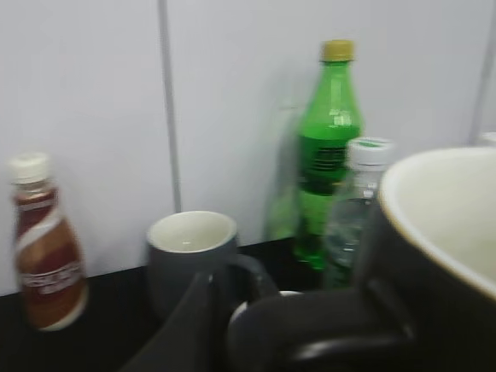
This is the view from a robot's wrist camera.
(1) Give me the longest visible dimension of the brown coffee bottle.
Solution: I'd guess 15.8cm.
(2) For this image, determine the depth of the brown coffee bottle.
Solution: Somewhere near 36.1cm.
